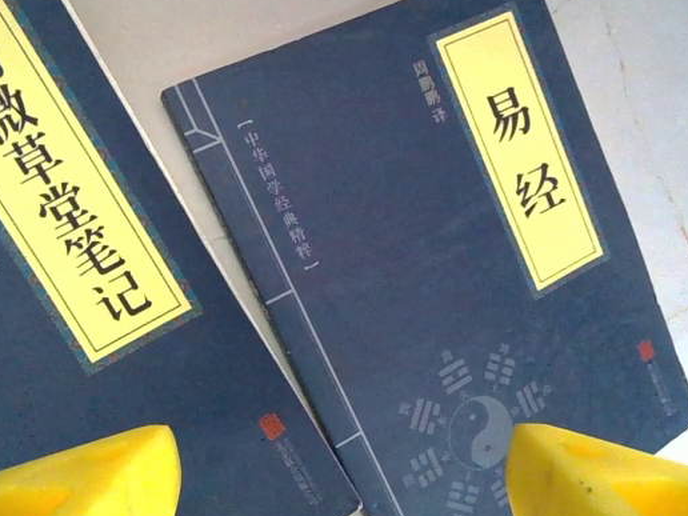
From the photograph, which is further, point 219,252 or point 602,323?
point 602,323

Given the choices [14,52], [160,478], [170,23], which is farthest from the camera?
[170,23]

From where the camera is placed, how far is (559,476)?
74 millimetres

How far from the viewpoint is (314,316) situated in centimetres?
16.1

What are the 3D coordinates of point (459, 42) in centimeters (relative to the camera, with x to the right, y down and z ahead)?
(3.9, -7.3, 17.7)

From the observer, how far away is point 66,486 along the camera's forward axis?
0.070 meters

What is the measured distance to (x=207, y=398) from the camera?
0.478ft

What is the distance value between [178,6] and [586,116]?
0.472 ft

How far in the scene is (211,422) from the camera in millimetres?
146

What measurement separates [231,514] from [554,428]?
10.0 cm

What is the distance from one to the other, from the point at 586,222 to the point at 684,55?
3.82 inches

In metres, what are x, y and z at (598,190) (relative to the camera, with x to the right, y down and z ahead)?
(0.092, -0.025, 0.191)

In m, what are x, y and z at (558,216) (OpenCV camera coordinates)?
(0.076, -0.015, 0.187)

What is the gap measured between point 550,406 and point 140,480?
0.489 ft

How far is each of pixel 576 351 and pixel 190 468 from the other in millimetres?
136

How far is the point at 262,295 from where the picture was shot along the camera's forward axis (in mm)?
157

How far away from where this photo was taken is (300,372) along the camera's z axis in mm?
159

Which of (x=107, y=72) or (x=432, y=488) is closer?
(x=107, y=72)

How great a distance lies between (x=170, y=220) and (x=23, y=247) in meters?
0.037

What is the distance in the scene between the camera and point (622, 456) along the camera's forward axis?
0.076 metres

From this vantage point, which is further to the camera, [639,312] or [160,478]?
[639,312]

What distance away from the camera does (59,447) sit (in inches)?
5.32

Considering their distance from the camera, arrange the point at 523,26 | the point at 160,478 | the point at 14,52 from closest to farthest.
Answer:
the point at 160,478 < the point at 14,52 < the point at 523,26
